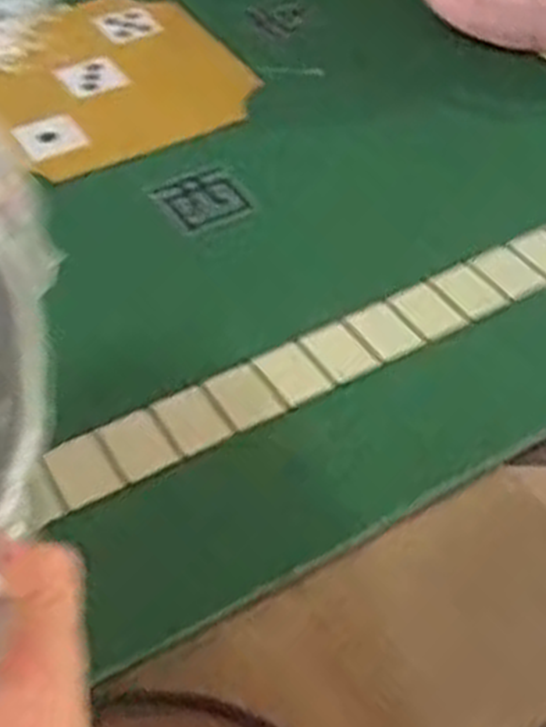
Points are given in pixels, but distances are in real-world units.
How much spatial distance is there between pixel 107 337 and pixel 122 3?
33.0 centimetres

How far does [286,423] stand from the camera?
58.0cm

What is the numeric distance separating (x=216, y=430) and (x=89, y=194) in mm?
236

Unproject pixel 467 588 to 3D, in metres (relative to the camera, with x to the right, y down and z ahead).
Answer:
(0.089, 0.101, 0.514)

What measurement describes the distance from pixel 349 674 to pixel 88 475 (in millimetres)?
167

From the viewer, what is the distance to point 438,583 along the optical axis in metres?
0.517

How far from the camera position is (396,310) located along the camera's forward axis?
0.635m

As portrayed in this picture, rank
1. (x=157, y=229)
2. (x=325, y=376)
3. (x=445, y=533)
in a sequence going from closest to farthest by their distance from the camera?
(x=445, y=533) → (x=325, y=376) → (x=157, y=229)

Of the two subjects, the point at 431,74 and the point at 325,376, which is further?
the point at 431,74

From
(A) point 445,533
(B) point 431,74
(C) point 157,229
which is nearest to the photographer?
(A) point 445,533

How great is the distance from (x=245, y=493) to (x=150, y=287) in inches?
9.64

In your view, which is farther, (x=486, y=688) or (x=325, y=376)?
(x=325, y=376)

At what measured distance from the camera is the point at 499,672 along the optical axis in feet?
1.602

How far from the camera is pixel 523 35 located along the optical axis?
0.833 metres

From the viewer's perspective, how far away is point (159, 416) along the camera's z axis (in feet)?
1.907

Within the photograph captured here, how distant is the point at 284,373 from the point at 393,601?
0.147 metres

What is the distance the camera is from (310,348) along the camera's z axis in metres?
0.616

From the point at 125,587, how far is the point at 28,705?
207mm

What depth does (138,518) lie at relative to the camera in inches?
21.46

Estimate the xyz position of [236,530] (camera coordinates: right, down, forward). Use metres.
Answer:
(-0.018, 0.080, 0.542)

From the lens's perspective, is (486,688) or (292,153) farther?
(292,153)

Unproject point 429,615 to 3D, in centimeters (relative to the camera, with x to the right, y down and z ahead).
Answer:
(7.1, 11.1, 50.6)

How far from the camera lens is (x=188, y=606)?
0.517 metres
